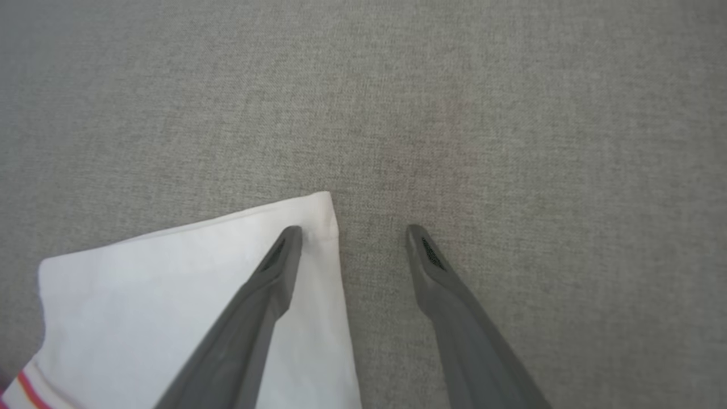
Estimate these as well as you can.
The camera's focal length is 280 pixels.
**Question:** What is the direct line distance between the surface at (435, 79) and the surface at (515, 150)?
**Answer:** 4.3 cm.

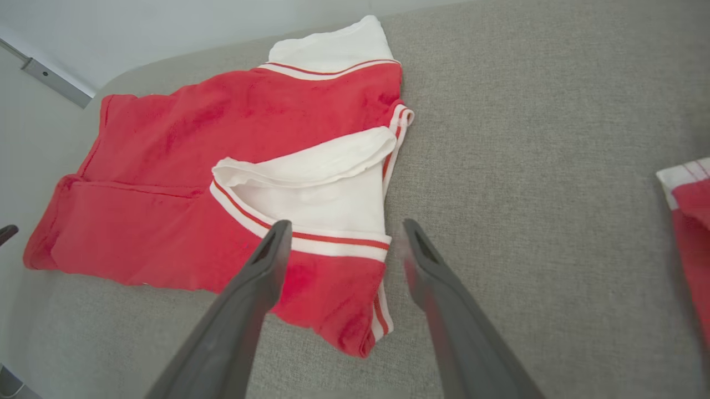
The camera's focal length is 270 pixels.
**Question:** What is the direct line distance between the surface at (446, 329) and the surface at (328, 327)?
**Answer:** 9.4 cm.

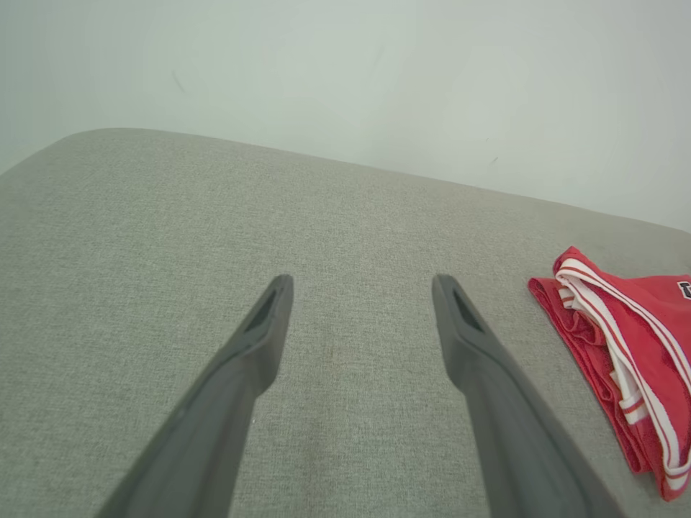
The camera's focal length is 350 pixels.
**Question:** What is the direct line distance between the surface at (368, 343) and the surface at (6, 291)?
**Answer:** 23.6 cm.

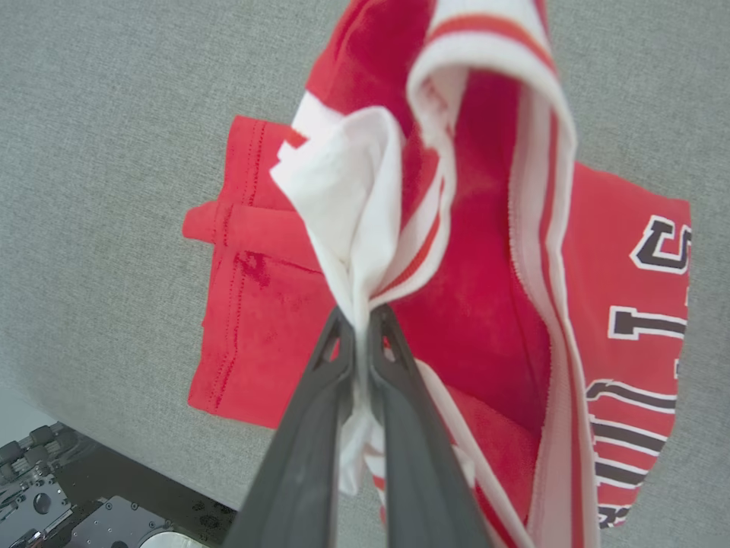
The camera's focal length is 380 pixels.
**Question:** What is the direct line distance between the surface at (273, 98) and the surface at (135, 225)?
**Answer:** 10.7 cm.

